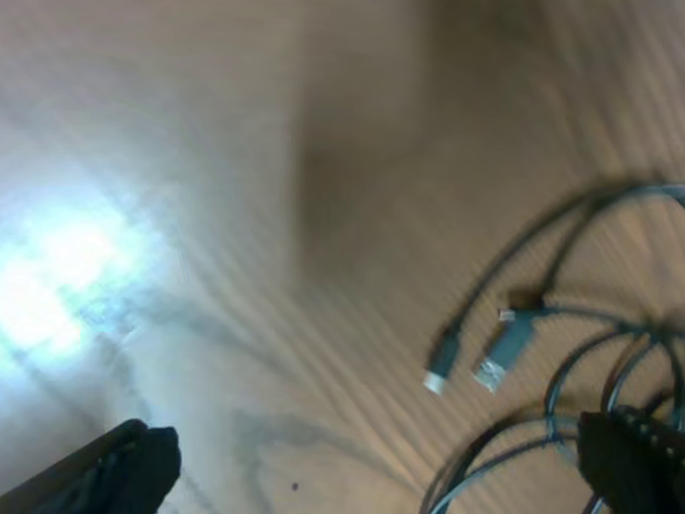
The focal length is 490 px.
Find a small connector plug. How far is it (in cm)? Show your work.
Position in the image: (511, 340)
Edges: (489, 388), (523, 309)
Span in the image = sqrt((523 - 489)^2 + (388 - 309)^2) = 86 px
Actual span ≈ 4.7 cm
Distance = focal length * actual span / span in the image = 490 * 4.7 / 86 = 26.8 cm
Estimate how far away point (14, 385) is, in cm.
20.8
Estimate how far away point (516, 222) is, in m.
0.250
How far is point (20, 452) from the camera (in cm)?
21.4
